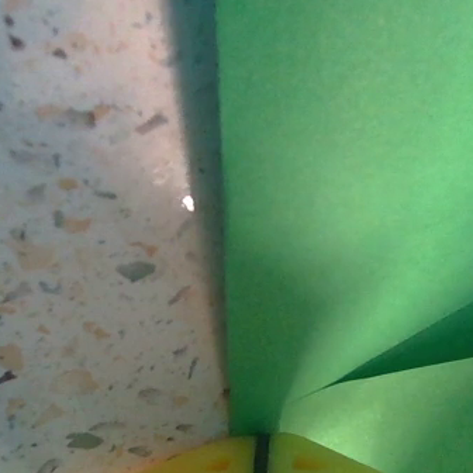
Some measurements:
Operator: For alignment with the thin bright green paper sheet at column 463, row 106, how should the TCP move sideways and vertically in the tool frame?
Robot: Roughly 2.6cm to the right and 5.8cm up.
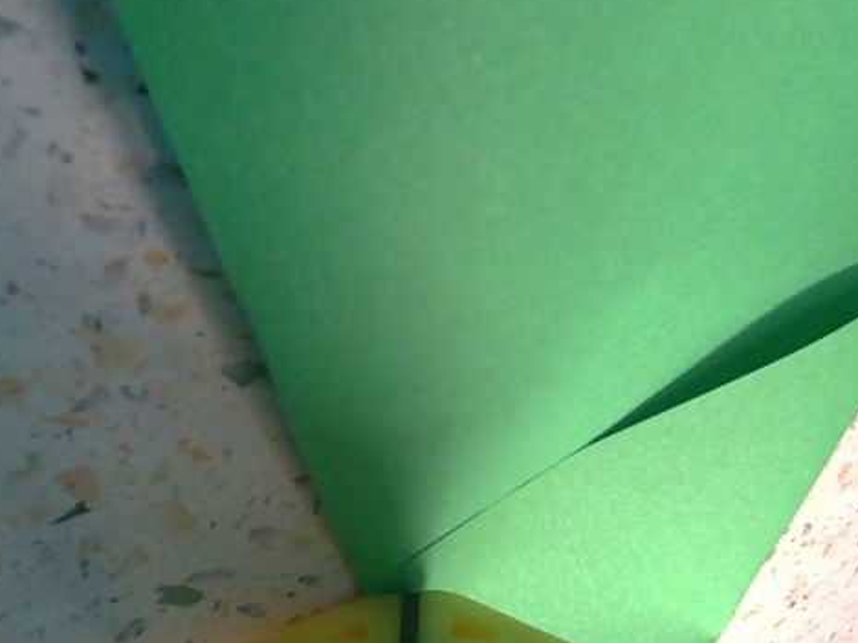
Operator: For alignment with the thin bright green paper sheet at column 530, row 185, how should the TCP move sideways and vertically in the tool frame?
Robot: Roughly 1.2cm to the right and 5.7cm up.
